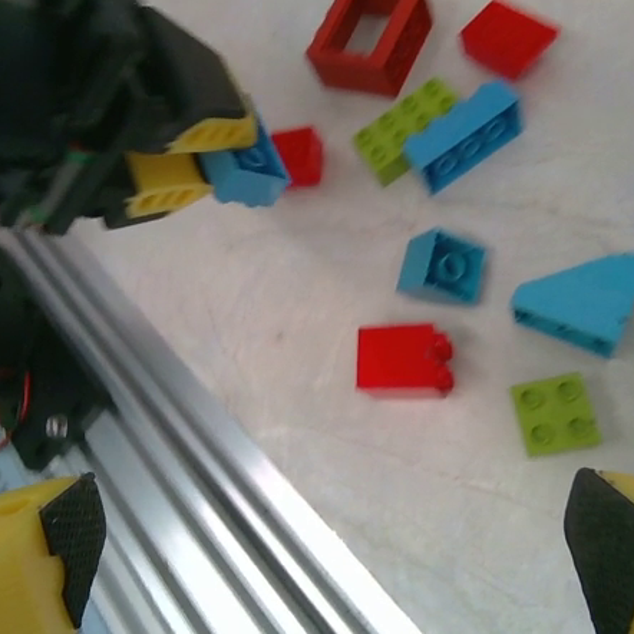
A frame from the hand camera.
Q1. Seen from the wrist camera, is moving the blue wedge toward the loose legos a move to the right or to the left?
A1. left

Q2. Which direction, right or left, would a robot push the blue wedge to get it to the red brick at (403, 360)?
A2. left

Q3. Hey, in this wrist-cam shot, is the loose legos down or up from the small green square?
A3. up

Q4. Which direction in the image, down or up, should the loose legos be moved toward the red brick at (403, 360)?
A4. down

Q5. Hey, the place where the small green square at (554, 412) is: how would the blue wedge at (583, 304) have to move to get there, in the camera's left/right, up/down and forward/back? In cm, please. Use signs: + is right and down and forward.
A5. -1.2, +4.7, +0.1

